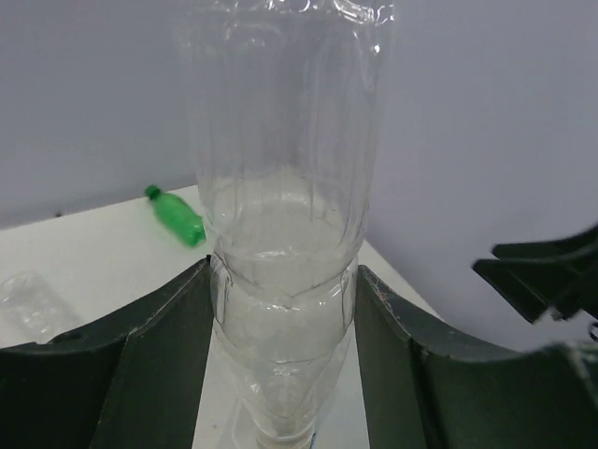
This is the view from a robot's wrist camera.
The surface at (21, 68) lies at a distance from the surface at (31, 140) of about 12.0 cm.
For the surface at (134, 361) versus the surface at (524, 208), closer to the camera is the surface at (134, 361).
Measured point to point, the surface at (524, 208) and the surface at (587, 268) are 45.6 cm apart.
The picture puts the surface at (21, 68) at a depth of 49.1 cm.
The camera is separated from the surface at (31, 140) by 56.9 cm.
